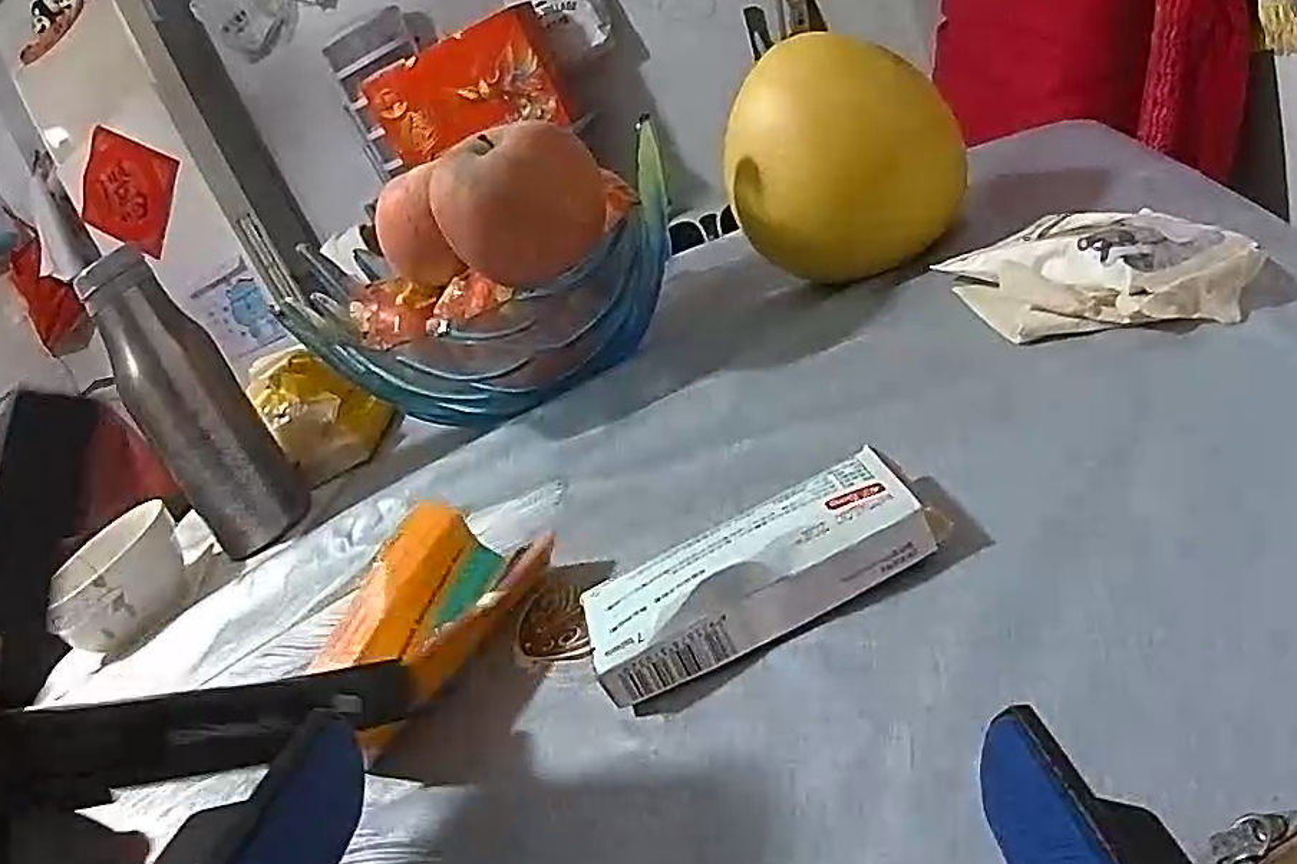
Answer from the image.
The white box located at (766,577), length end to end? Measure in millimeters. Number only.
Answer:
98
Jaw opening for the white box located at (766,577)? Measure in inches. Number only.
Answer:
1.5
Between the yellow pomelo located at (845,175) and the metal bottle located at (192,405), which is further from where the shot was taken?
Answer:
metal bottle
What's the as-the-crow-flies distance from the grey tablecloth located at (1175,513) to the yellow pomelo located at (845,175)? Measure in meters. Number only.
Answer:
0.243
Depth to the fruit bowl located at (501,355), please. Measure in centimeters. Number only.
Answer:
43.3
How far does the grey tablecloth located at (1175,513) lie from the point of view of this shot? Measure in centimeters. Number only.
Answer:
20.9
